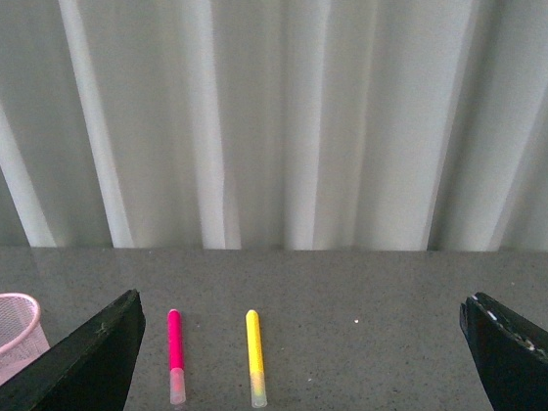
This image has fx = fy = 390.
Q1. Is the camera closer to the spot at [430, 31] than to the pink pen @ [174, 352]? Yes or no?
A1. no

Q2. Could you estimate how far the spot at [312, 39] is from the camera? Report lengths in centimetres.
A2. ~51 cm

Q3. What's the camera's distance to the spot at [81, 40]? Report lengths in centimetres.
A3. ~48 cm

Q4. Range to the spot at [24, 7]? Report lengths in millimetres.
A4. ~505 mm

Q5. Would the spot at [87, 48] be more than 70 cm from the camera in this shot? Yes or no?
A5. no

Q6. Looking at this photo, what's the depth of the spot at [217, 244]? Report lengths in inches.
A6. ~26 in

